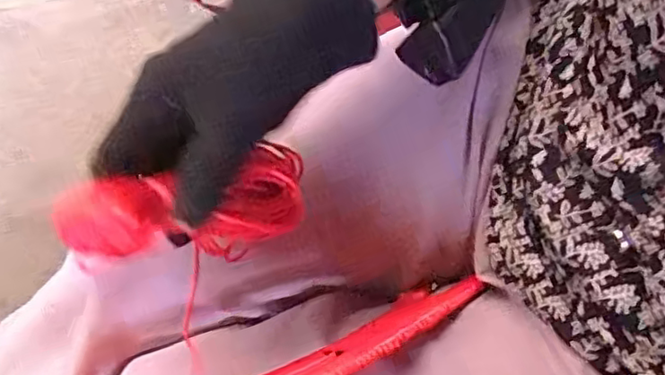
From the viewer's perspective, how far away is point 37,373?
1.500 feet

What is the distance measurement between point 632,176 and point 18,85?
92.9cm

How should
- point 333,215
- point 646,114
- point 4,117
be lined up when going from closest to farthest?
point 646,114
point 333,215
point 4,117

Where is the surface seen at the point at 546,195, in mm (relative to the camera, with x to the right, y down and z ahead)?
(105, 4, 307)

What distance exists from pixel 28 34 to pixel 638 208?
0.96 metres

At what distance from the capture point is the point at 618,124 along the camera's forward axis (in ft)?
0.86

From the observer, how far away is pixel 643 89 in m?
0.24

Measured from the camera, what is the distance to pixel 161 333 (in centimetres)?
41.0

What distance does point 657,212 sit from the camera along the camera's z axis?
247 mm

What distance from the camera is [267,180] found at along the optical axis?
0.33m

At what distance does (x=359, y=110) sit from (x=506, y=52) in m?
0.09

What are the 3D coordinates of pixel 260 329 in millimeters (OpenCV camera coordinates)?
(-46, 92, 405)

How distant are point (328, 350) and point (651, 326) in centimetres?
16.1

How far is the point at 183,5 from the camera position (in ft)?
3.22

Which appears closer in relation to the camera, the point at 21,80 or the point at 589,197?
the point at 589,197

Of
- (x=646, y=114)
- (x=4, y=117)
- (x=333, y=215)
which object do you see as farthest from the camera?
(x=4, y=117)

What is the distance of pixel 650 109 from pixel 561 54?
80 millimetres

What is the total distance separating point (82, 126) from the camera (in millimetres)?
923

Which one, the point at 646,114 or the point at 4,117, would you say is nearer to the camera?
the point at 646,114

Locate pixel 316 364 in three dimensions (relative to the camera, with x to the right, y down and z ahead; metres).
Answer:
(-0.009, 0.097, 0.344)

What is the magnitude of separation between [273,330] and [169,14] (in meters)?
0.71

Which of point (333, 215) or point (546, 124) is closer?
point (546, 124)

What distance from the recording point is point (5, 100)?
94.1cm
